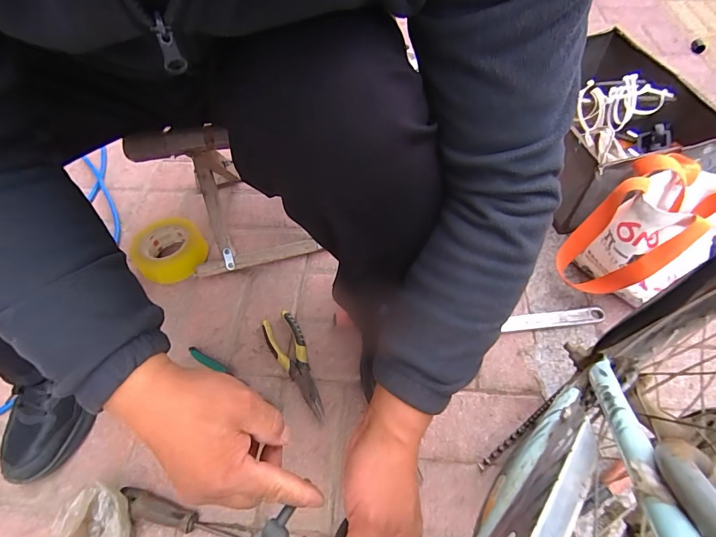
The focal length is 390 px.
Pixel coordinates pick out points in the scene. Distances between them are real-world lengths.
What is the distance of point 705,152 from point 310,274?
71.0 centimetres

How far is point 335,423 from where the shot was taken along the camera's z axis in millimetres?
570

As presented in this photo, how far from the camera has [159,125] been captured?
52.1cm

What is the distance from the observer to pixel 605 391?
0.281 metres

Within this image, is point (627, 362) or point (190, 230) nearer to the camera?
point (627, 362)

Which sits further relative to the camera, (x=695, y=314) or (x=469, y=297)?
(x=695, y=314)

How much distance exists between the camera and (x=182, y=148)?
1.699ft

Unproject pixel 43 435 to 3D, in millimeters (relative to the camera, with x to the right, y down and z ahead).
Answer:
(-424, 226, 525)

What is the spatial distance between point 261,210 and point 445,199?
57.7 centimetres

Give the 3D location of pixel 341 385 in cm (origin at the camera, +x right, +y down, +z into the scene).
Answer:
(-2.5, 18.3, 60.9)

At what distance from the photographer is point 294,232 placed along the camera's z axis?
0.795 metres

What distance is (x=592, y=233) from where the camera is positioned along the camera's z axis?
0.614m

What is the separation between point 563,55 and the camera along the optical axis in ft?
0.811

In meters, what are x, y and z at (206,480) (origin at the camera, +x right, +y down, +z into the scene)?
(-0.106, 0.148, 0.273)

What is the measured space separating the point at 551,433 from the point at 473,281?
0.132m

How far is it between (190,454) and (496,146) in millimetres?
303

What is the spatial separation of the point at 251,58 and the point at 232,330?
0.508m

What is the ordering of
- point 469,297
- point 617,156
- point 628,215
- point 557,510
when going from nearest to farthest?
point 557,510
point 469,297
point 628,215
point 617,156

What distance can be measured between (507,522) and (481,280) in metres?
0.163

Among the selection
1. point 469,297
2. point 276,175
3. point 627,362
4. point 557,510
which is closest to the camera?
point 557,510

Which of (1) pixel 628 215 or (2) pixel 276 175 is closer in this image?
(2) pixel 276 175

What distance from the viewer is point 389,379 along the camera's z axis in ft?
1.079

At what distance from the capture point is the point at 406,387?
321 millimetres
